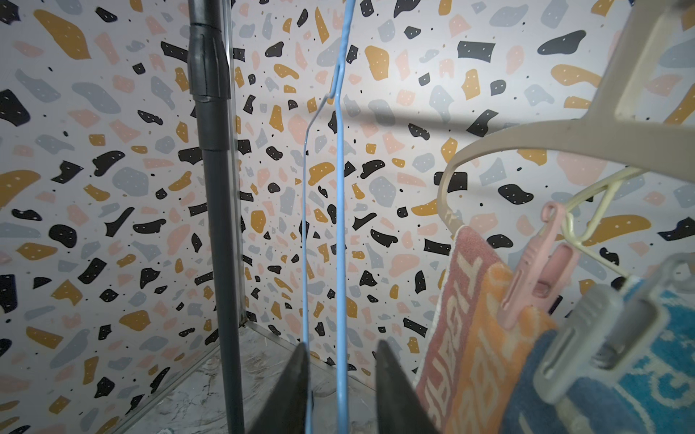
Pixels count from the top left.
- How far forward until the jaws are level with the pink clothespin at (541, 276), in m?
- 0.054 meters
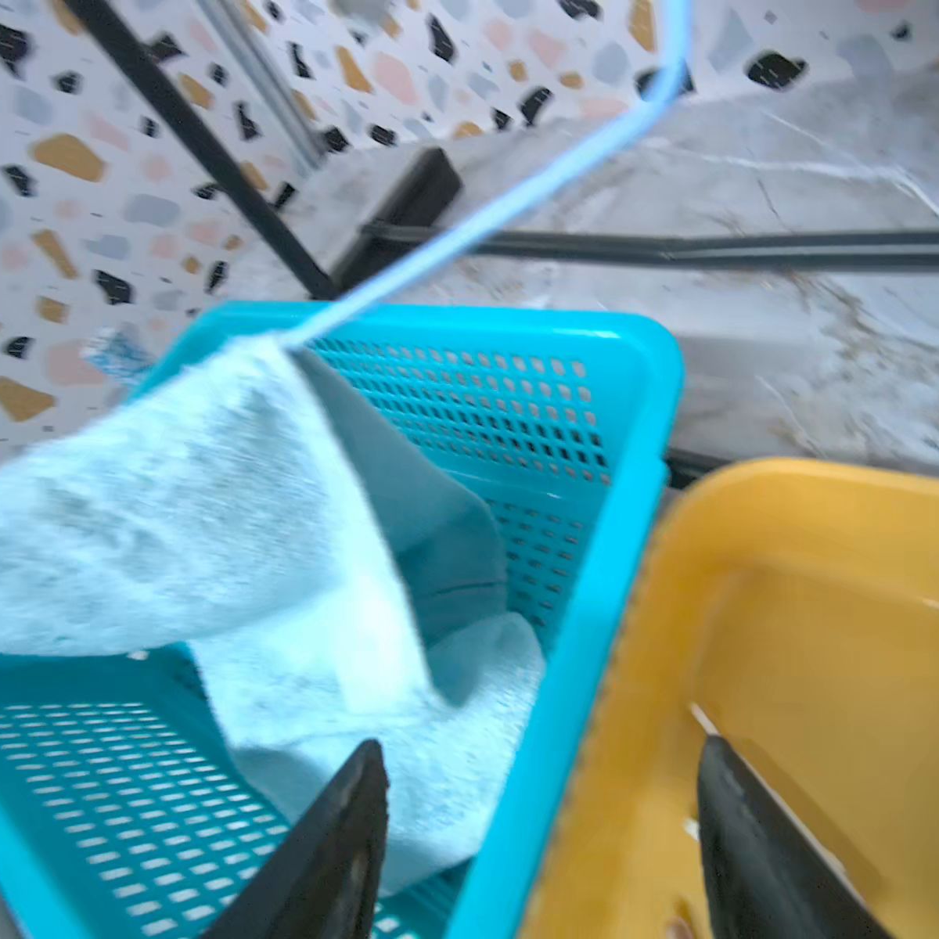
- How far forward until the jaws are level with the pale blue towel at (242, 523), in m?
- 0.086 meters
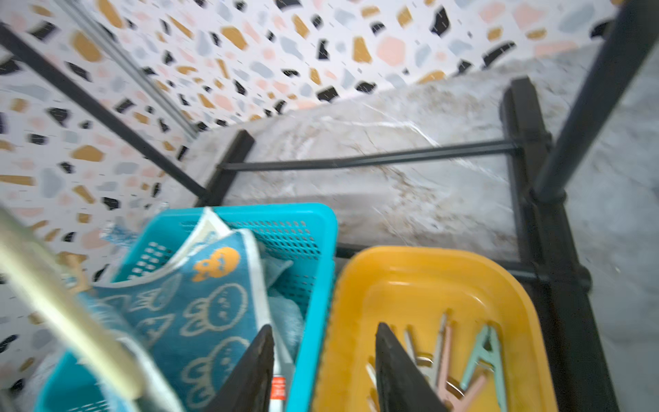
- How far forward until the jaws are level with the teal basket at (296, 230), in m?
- 0.187 meters
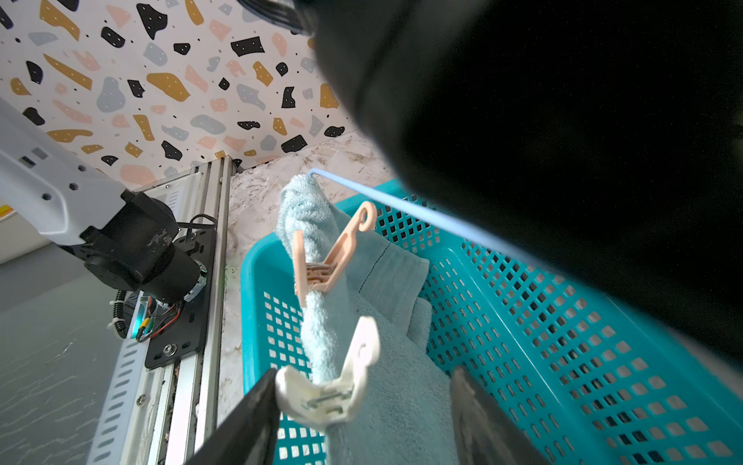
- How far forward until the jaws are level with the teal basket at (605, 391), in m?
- 0.060 meters
